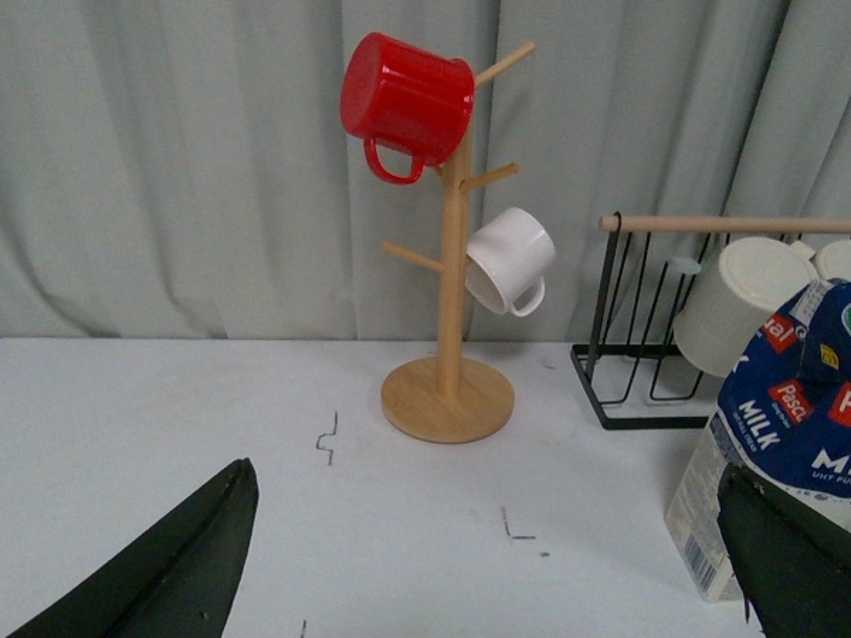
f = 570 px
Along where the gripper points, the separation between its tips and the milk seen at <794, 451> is 14.5 cm.
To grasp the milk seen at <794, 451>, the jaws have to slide right.
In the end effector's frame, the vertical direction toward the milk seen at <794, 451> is down.
